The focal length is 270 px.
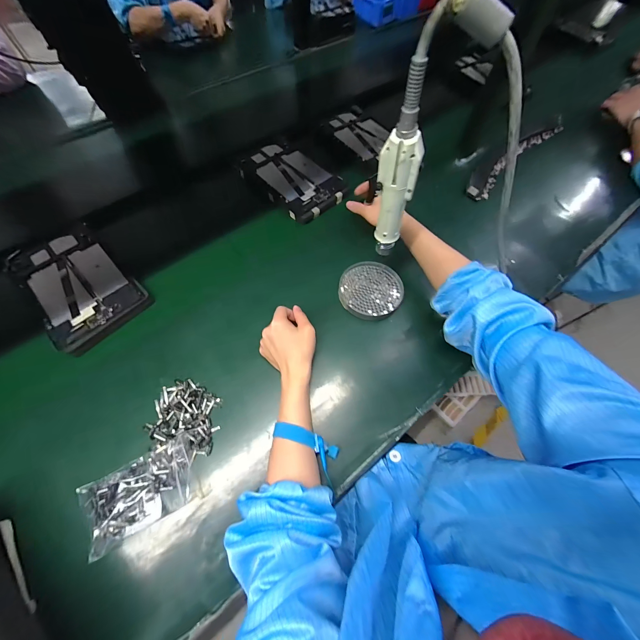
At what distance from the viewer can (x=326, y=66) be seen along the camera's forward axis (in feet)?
3.11

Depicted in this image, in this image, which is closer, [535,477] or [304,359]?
[535,477]

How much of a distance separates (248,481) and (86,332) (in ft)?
1.18

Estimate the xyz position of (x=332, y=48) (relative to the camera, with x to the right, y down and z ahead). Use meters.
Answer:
(0.043, -0.928, 0.925)

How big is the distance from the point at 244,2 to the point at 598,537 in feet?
8.56

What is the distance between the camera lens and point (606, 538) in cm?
18.1

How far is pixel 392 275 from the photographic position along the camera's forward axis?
20.23 inches

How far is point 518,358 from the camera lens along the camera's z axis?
308mm

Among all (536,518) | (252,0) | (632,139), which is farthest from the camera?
(252,0)

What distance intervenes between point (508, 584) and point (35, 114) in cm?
141.1

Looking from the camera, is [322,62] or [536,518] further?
[322,62]

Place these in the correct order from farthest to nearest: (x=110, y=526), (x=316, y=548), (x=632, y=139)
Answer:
(x=632, y=139)
(x=110, y=526)
(x=316, y=548)

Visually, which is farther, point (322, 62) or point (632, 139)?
point (322, 62)

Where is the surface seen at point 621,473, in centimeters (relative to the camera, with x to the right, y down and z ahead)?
(21.2, 10.8, 19.0)

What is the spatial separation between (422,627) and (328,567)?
124mm

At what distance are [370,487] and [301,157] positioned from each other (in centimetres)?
71.0

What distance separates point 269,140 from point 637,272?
3.479 feet

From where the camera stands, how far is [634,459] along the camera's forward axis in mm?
194

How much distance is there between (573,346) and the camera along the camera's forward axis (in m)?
0.28

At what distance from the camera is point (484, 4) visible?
18.4 centimetres

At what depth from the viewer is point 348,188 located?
614 millimetres

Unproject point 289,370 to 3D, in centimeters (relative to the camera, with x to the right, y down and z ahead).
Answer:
(-4.6, 7.5, 40.2)

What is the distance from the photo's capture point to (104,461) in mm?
475
